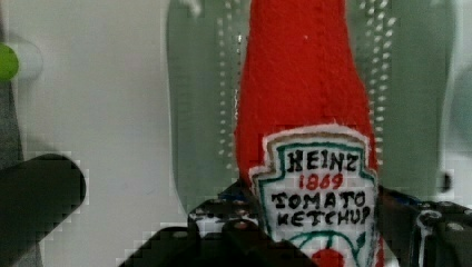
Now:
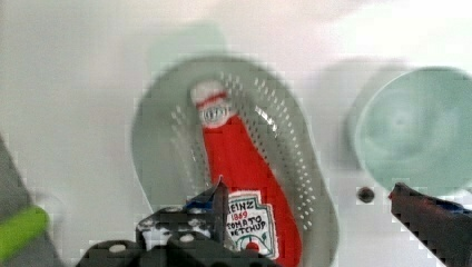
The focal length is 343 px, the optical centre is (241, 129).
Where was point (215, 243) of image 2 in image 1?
on the gripper
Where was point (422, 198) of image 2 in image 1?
on the gripper
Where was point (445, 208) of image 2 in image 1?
on the gripper
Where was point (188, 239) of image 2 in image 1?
on the gripper
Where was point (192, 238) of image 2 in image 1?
on the gripper
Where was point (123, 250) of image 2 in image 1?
on the gripper
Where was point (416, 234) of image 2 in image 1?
on the gripper
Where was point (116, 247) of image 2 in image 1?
on the gripper
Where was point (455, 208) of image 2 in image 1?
on the gripper
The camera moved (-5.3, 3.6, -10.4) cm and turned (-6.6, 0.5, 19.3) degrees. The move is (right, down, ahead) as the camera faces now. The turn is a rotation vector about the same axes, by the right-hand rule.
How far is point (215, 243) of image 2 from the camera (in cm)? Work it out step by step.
Same point in image 1: it moves with the camera, so can't triangulate
Depth by eye ≈ 10.0 cm
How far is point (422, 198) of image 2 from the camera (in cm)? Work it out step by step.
Same point in image 1: it moves with the camera, so can't triangulate
Depth by eye ≈ 14.6 cm
